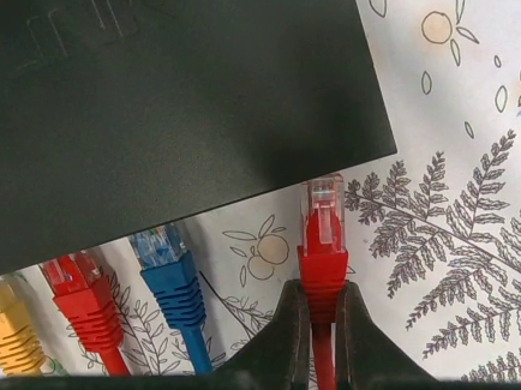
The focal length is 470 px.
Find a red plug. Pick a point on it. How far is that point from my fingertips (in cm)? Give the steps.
Where the fingertips would meet: pixel (326, 292), depth ≈ 14.9 cm
Red plug: pixel (83, 298), depth ≈ 13.8 cm
Ahead = object depth - fingertip depth = 13.8 - 14.9 = -1.1 cm
Right of the fingertips ≈ -7.1 cm
Down from the fingertips ≈ 0.0 cm
Straight-line distance = sqrt(ahead^2 + right^2 + down^2) = sqrt((-1.1)^2 + (-7.1)^2 + 0.0^2) = 7.2 cm
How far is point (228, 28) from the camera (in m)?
0.106
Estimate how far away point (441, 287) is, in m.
0.150
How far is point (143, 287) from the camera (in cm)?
15.3
